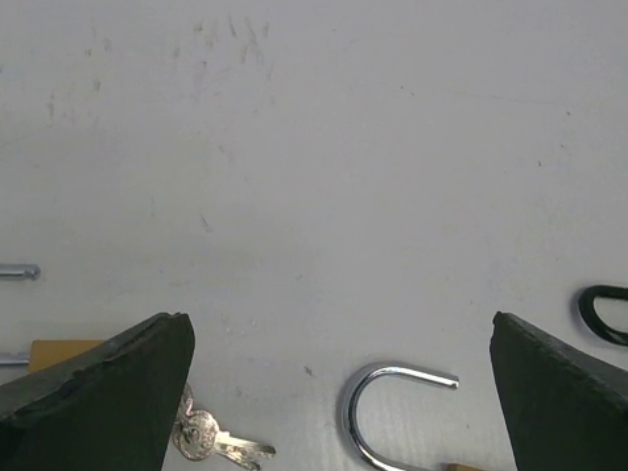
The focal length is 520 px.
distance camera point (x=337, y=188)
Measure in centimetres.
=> 29
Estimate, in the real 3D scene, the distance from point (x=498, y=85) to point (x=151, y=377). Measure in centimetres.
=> 32
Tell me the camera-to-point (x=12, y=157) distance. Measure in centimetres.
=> 25
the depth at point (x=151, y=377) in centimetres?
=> 12
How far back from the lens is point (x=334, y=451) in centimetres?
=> 24
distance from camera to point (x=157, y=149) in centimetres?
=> 27
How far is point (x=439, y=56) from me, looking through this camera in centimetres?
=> 35
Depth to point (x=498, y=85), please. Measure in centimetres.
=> 35
